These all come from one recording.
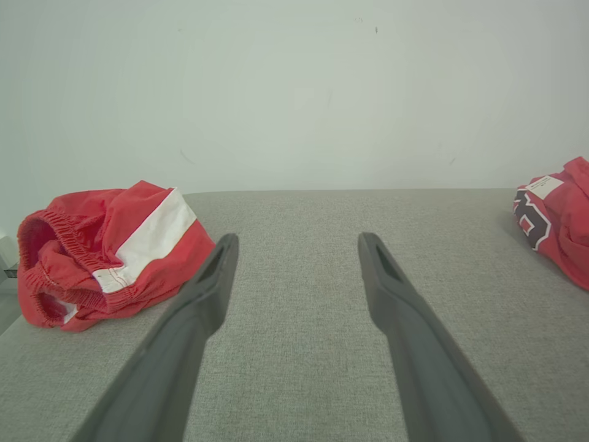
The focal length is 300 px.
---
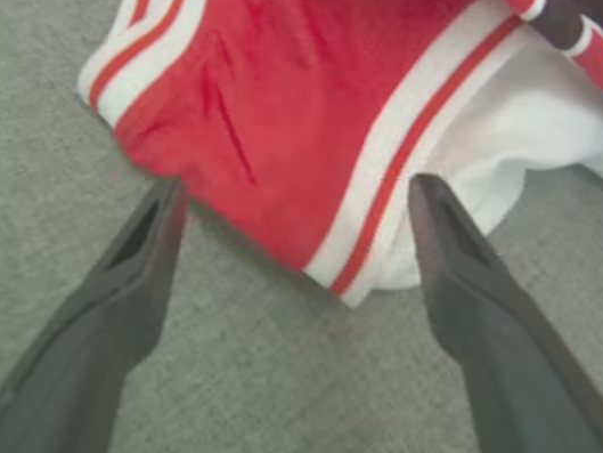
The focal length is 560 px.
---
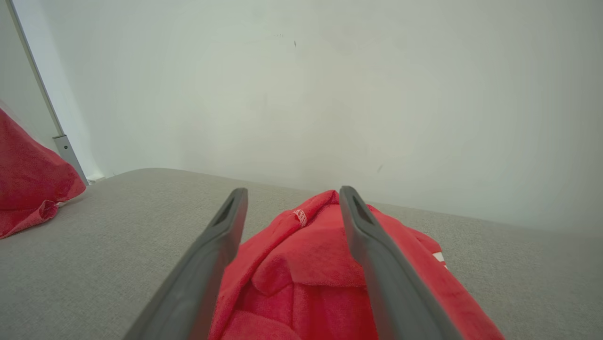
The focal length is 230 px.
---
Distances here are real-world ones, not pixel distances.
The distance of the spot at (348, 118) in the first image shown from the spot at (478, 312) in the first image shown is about 482 mm.
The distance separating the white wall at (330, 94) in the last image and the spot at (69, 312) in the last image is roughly 494 mm.
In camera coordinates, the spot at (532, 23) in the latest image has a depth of 322 mm.
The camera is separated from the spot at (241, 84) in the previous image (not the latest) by 145 mm.
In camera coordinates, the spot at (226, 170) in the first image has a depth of 695 mm.
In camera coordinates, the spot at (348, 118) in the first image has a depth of 631 mm.
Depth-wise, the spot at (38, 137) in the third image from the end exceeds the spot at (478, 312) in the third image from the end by 428 mm.
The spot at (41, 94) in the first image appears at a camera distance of 639 mm.
